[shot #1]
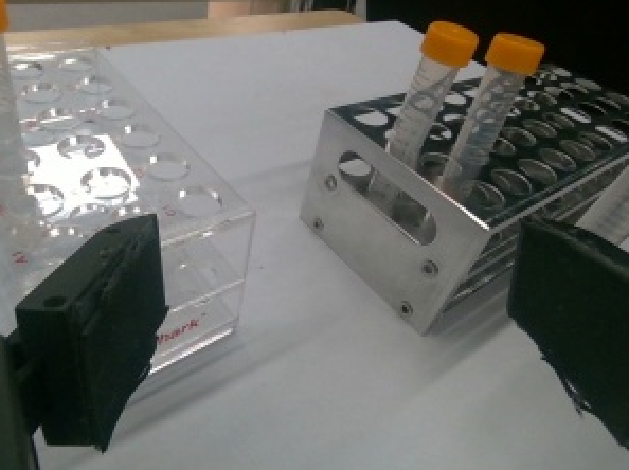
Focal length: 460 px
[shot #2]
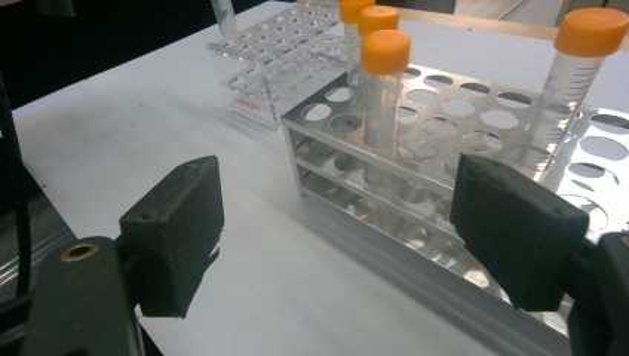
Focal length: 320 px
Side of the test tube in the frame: right.
